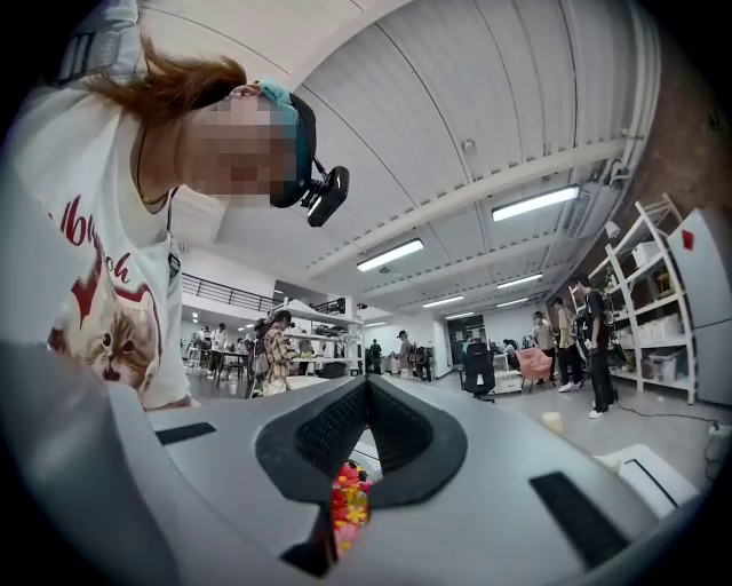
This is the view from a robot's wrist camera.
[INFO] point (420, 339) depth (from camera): 4950 mm
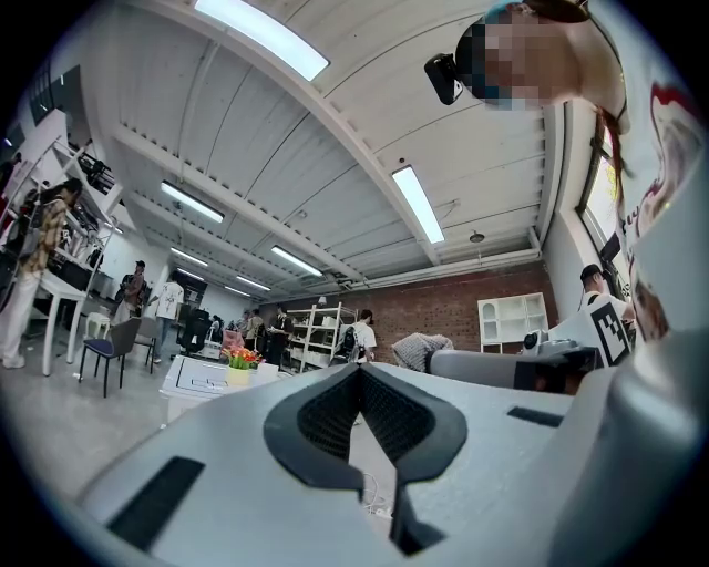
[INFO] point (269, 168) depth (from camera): 1828 mm
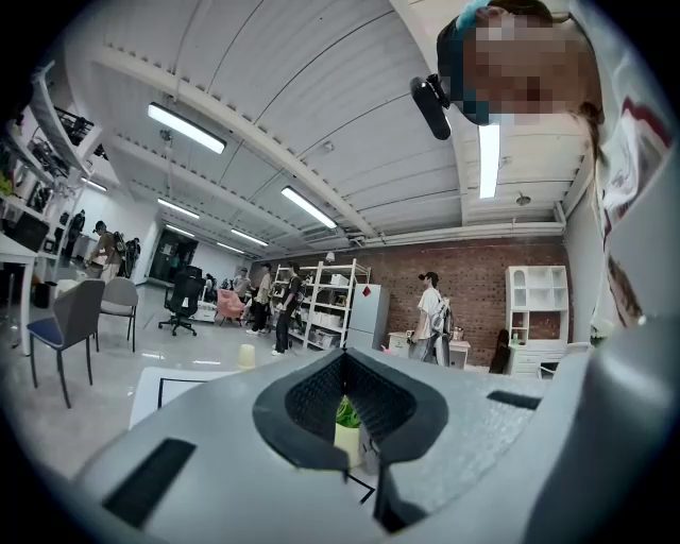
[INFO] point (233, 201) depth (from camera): 3114 mm
